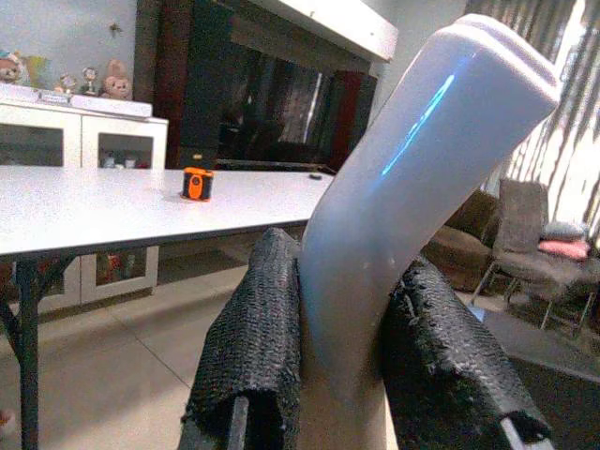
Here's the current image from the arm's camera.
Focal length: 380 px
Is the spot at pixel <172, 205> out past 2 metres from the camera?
no
